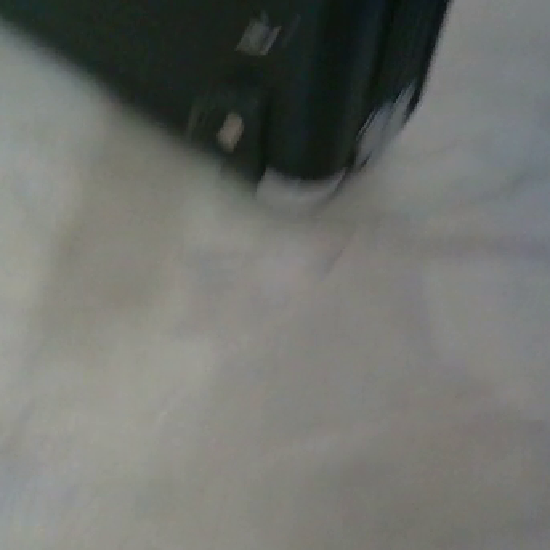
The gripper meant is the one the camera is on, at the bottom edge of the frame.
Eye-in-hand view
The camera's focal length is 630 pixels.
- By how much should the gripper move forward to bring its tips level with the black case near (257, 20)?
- 7 cm
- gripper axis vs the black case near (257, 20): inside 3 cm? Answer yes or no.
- no
